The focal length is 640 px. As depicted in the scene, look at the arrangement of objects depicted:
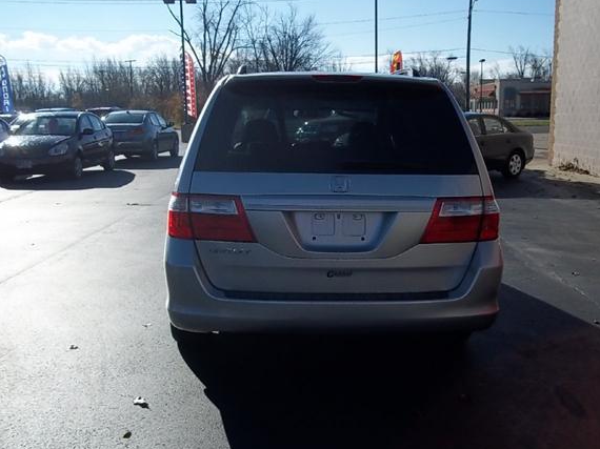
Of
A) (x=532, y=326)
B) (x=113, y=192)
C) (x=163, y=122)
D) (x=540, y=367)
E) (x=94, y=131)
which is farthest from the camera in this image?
(x=163, y=122)

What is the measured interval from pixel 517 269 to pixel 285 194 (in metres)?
4.16

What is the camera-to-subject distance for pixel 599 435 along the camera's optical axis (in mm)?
3293

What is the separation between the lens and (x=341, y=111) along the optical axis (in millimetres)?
3911

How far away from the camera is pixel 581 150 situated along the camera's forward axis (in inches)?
625

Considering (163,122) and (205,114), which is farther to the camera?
(163,122)

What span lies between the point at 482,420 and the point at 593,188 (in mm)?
11125

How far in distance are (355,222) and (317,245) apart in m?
0.24

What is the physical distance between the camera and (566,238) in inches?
330

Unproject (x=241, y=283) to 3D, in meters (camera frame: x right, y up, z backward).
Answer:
(-0.32, -0.32, -3.47)

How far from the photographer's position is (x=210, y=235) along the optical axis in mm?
3457

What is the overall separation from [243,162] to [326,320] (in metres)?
0.97

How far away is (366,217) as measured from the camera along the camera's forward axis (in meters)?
3.39

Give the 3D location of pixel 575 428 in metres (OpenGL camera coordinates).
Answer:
(1.46, -1.08, -3.37)

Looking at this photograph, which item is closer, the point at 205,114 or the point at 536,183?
the point at 205,114

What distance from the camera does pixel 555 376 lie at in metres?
4.03

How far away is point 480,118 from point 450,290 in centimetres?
1206

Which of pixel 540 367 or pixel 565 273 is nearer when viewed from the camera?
pixel 540 367

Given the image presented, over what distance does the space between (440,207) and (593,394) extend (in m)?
1.52

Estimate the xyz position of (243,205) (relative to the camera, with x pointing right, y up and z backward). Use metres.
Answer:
(-0.30, 0.10, -3.38)

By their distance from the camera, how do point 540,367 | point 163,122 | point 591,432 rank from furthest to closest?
point 163,122, point 540,367, point 591,432

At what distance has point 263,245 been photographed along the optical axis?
339cm

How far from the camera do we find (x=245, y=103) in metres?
3.73
